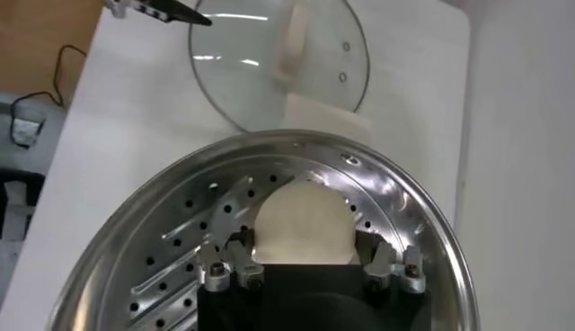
Tell me how far into the scene the perforated floor at 172,271 sits, measured from the camera.
25.5 cm
Is the distance from the camera to the spot at pixel 411,101 smaller than the distance from the camera to the spot at pixel 219,292? Return a boolean.
false
Tell me which of the spot at pixel 416,51 and the spot at pixel 447,265 sits nearer to the lens.
the spot at pixel 447,265
camera distance: the spot at pixel 402,309 less than the spot at pixel 99,188? Return a boolean.
true
How much distance lies between the spot at pixel 219,292 and the perforated floor at 172,271, point to point?
13.8 cm
